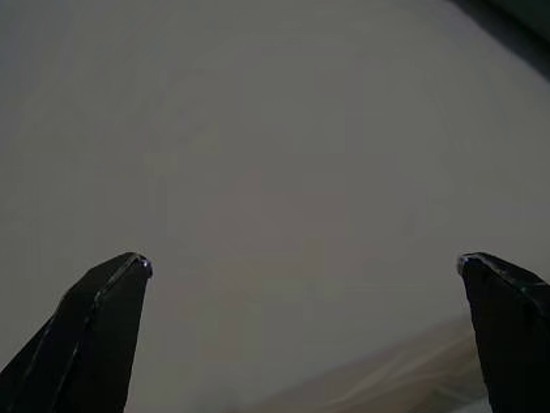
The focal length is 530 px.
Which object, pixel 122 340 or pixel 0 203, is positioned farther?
pixel 0 203

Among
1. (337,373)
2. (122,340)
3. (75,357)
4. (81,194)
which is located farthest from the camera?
(81,194)

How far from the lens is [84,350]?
0.254 ft

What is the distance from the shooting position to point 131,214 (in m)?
0.391

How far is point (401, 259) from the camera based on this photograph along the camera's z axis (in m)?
0.358

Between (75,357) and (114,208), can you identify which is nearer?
(75,357)

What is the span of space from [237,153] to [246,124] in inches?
1.14

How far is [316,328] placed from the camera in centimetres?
33.8

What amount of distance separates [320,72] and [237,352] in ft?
0.797

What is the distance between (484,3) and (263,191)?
27.3cm

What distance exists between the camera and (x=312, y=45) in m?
0.469

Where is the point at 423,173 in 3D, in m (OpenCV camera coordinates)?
(0.109, -0.024, 0.391)

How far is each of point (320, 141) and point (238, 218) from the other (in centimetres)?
9.0

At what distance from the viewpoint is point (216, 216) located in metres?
0.383

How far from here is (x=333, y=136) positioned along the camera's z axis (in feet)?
1.352

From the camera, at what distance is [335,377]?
0.329 metres

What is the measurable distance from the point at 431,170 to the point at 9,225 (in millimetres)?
317

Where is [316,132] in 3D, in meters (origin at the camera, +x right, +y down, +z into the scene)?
(0.032, -0.057, 0.416)

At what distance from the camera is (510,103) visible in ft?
1.377

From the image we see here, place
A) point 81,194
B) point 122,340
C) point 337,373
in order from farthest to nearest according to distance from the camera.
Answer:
1. point 81,194
2. point 337,373
3. point 122,340

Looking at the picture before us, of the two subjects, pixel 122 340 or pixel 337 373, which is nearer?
pixel 122 340

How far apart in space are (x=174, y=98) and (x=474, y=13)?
27.4 centimetres

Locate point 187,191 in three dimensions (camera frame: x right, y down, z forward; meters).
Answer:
(-0.065, -0.011, 0.396)
